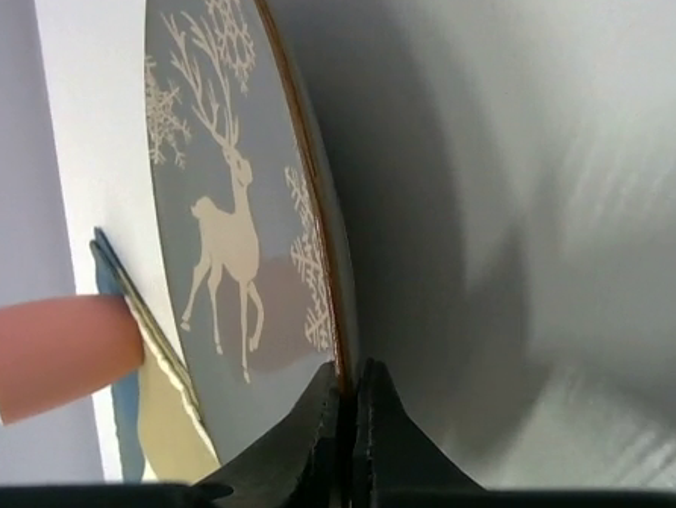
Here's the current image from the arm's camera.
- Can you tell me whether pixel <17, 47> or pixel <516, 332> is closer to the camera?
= pixel <516, 332>
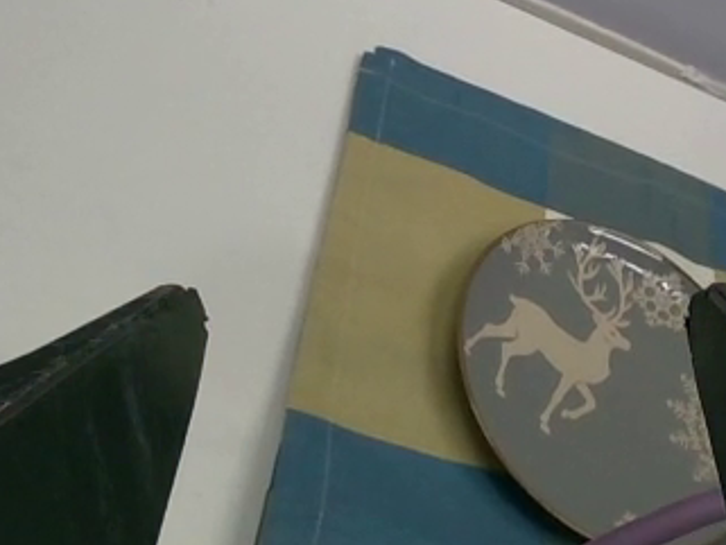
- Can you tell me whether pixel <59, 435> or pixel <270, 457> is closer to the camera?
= pixel <59, 435>
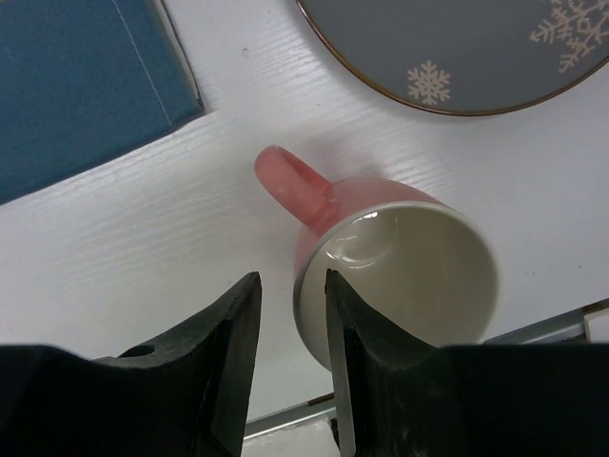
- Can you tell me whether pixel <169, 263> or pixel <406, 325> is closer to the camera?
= pixel <406, 325>
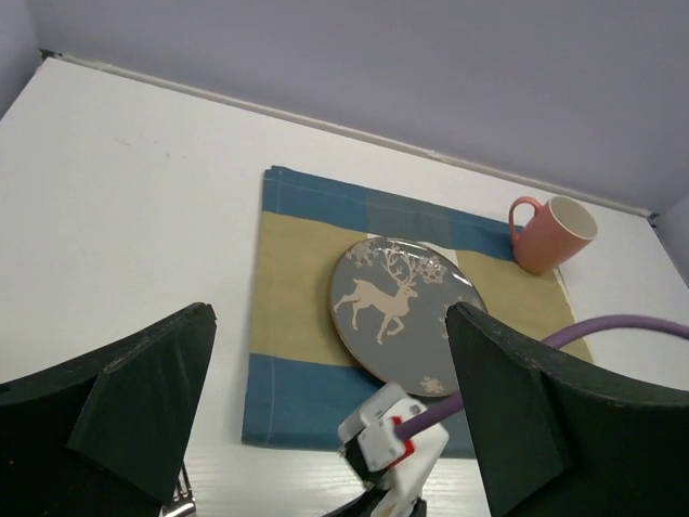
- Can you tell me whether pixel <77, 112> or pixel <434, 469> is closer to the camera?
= pixel <434, 469>
